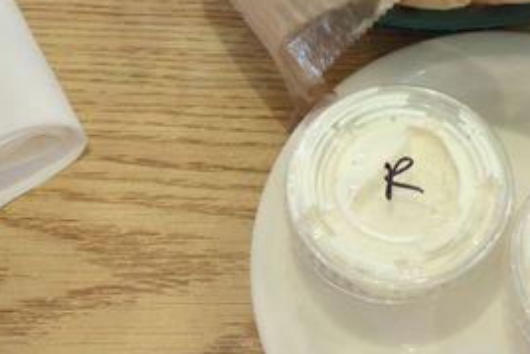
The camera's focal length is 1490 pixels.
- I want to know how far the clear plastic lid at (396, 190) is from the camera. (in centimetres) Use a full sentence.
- Seen from the camera, the clear plastic lid at (396, 190) lies at a depth of 49.6 cm.
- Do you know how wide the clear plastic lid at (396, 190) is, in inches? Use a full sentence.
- The estimated width of the clear plastic lid at (396, 190) is 2.9 in.
